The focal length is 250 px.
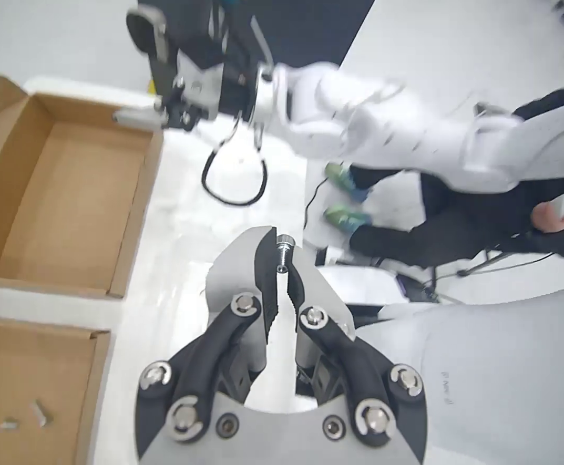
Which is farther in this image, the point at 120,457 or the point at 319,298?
the point at 120,457

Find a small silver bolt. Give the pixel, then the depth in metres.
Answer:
[286,244], 0.138 metres

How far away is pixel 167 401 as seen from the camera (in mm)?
64

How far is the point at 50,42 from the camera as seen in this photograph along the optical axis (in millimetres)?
1273

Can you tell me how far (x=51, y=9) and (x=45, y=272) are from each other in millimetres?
1910

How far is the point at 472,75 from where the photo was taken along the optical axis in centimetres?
249.4

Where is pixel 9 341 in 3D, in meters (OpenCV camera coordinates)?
(-0.409, 0.161, 0.332)

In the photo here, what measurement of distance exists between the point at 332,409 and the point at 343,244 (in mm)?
1315

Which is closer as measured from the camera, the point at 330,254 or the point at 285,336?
the point at 285,336

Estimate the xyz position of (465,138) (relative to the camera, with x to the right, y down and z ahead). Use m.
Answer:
(0.254, -0.130, 0.348)

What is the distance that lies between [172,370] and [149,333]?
1.262ft

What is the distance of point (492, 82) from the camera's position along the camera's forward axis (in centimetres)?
255.9

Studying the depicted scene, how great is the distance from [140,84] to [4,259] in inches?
52.10

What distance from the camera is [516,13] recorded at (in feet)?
11.22

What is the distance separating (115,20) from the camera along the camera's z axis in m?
1.44

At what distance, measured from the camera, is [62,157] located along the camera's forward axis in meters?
0.44

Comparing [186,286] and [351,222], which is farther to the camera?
[351,222]

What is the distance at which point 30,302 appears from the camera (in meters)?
0.36
